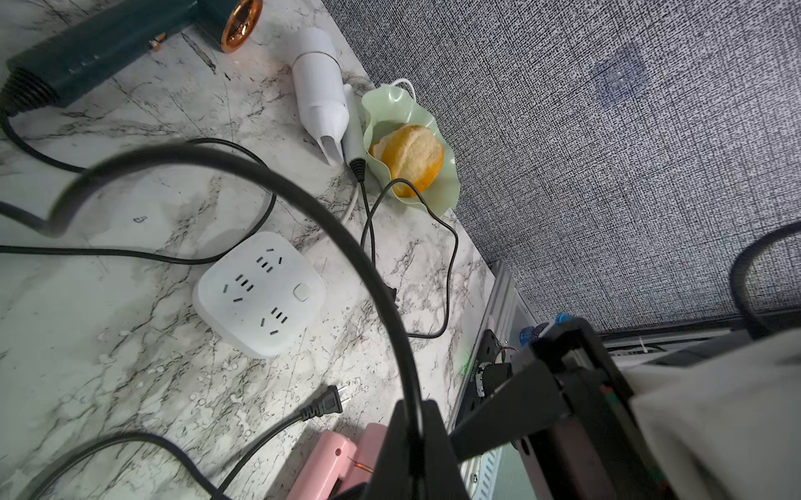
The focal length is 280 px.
Operator: Report fingertip-to-dark green copper-ringed blow dryer range. (Unit: centimeters)
Robot: 36.4 centimetres
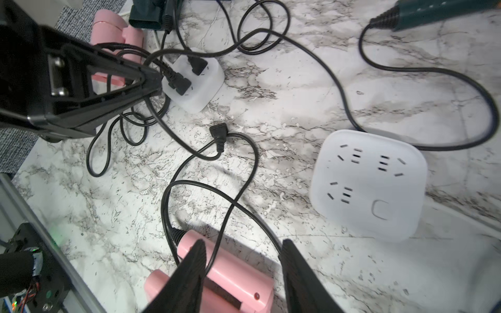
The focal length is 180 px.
Operator: Report fingertip-to-plug at 199,63 range. (Unit: centimeters)
Robot: 29.2 centimetres
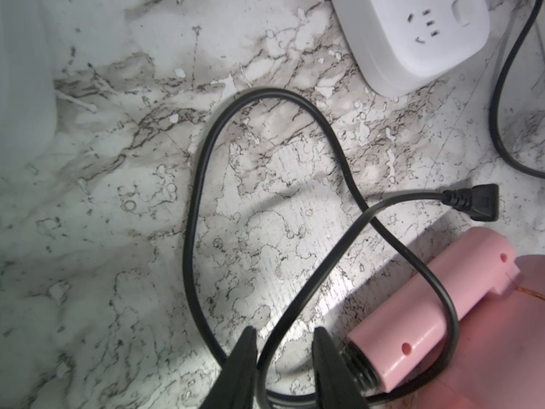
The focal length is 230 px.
Operator: Report fingertip-to-white power strip range. (Unit: centimeters)
Robot: 16.5 centimetres
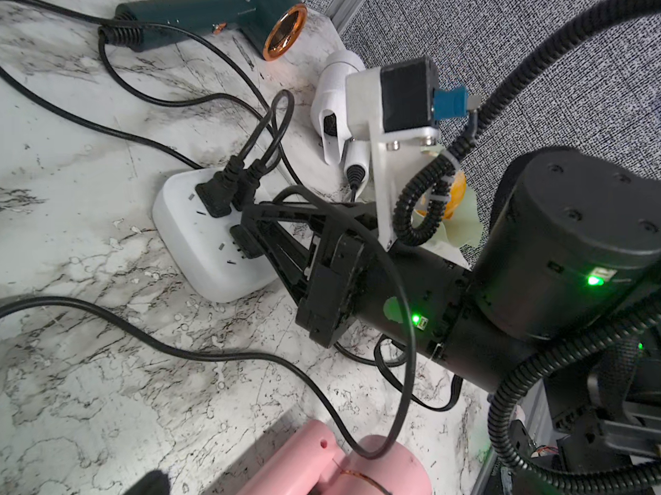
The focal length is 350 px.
Operator: Report fingertip-to-white power strip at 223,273 range. (Unit: centimeters)
Robot: 18.4 centimetres
